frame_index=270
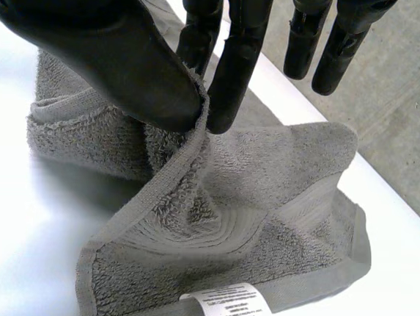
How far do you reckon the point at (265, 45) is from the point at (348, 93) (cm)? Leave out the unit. 31.3
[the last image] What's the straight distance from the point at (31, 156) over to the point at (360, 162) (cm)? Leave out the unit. 60.8
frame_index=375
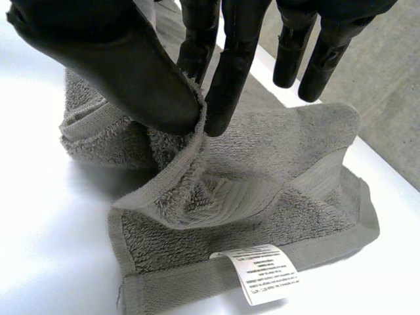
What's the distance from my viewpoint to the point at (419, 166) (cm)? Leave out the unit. 55.2
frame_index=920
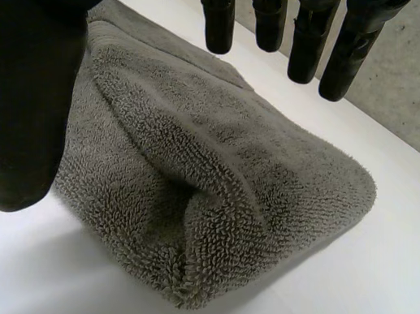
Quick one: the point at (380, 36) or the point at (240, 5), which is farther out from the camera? point at (240, 5)
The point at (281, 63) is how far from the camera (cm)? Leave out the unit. 64.5
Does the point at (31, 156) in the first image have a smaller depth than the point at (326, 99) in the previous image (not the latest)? Yes
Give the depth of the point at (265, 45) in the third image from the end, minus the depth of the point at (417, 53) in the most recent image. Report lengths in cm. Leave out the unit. 31.0
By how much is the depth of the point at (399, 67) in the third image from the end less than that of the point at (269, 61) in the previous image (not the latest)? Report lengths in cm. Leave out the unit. 14.3
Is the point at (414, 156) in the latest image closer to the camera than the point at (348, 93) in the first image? Yes
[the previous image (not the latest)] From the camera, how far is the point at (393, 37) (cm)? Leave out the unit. 58.5
